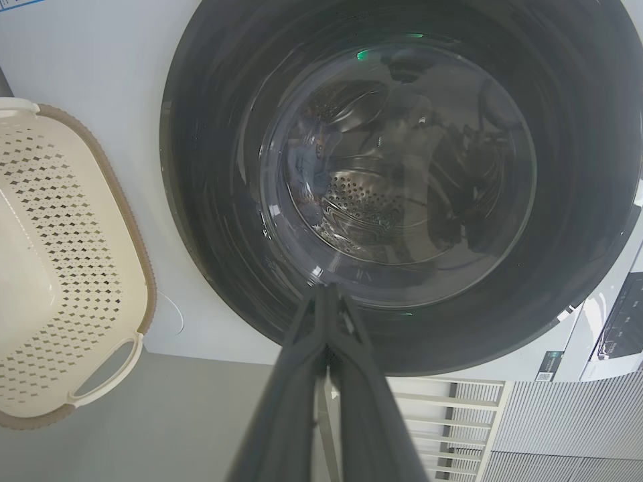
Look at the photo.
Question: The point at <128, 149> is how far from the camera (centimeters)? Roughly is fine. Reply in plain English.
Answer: Looking through the camera, the point at <128, 149> is about 37 cm away.

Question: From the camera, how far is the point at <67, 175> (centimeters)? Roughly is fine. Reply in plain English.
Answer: The depth of the point at <67, 175> is 37 cm.

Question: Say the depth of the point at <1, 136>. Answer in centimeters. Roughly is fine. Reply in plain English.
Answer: The distance from the camera to the point at <1, 136> is 32 cm.

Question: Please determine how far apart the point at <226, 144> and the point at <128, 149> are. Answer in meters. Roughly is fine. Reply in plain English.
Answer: The 3D distance between the point at <226, 144> and the point at <128, 149> comes to 0.14 m.

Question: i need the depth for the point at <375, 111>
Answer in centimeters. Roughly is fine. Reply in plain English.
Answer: Along the camera's viewing axis, the point at <375, 111> is 33 cm out.

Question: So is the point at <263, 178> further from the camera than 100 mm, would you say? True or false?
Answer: true

